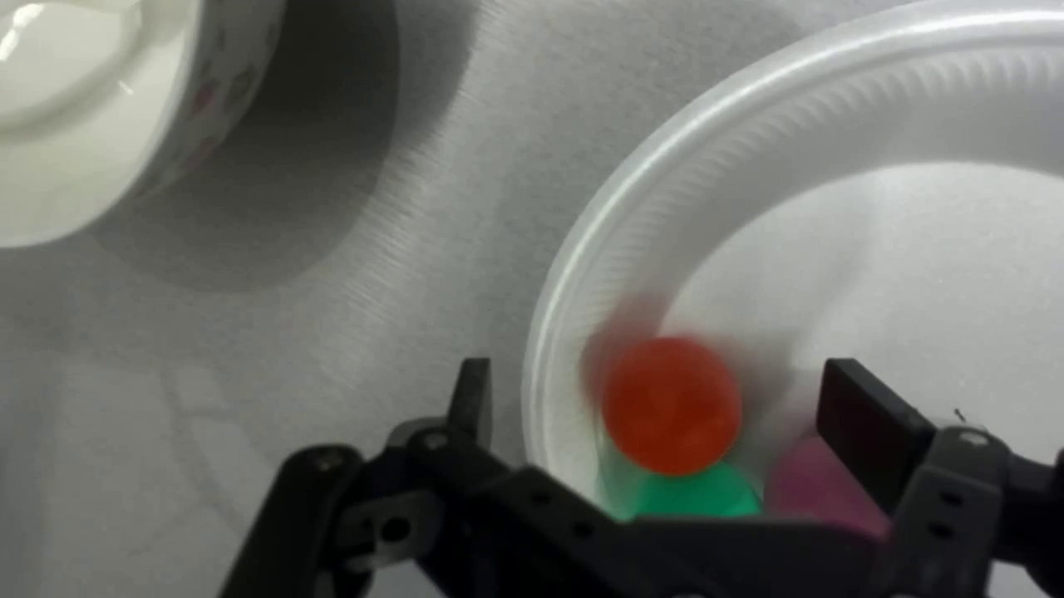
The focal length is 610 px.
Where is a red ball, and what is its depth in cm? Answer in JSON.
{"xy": [670, 395], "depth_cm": 16.6}
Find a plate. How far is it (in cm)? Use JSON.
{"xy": [825, 223], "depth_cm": 17.0}
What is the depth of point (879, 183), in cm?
16.3
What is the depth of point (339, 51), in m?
0.200
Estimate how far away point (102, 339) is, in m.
0.273
